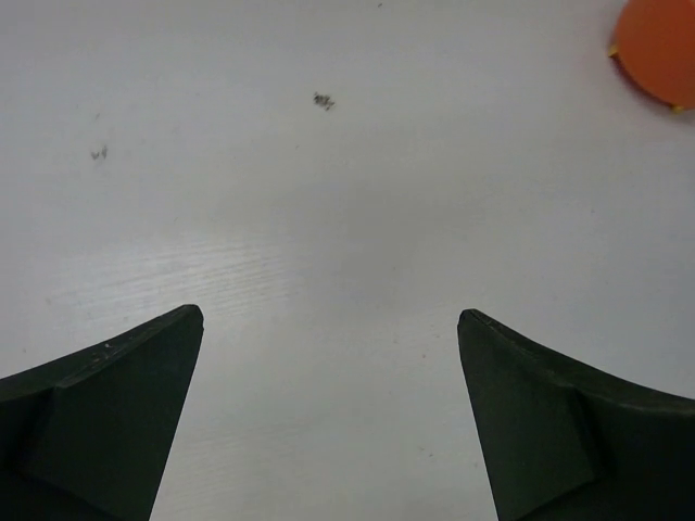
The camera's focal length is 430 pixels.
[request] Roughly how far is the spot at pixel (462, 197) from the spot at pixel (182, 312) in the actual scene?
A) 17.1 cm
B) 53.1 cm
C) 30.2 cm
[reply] C
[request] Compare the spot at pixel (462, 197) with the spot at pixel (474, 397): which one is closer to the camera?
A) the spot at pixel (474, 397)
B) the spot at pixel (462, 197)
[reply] A
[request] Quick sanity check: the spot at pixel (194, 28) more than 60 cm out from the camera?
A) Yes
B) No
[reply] B
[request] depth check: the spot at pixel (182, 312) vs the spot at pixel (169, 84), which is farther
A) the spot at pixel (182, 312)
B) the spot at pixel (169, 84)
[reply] B
